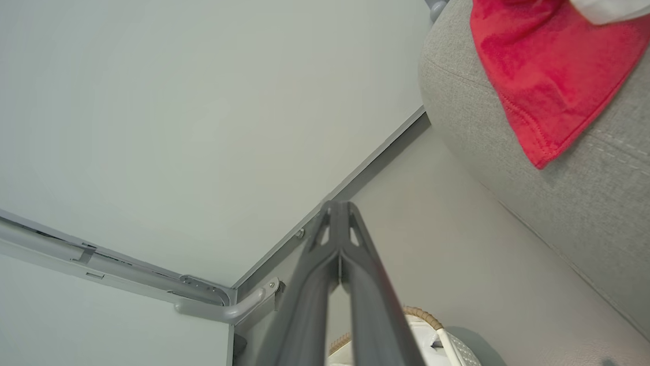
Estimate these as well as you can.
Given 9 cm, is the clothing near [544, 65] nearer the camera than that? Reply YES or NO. NO.
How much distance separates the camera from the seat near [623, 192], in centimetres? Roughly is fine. Somewhere near 15 cm.
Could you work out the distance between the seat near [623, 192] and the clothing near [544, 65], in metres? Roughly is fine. 0.09 m or so.
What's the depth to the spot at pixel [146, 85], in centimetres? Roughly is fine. I'd say 54 cm.
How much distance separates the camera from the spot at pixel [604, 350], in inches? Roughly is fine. 12 in from the camera.
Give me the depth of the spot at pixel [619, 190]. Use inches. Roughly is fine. It's about 6 in away.
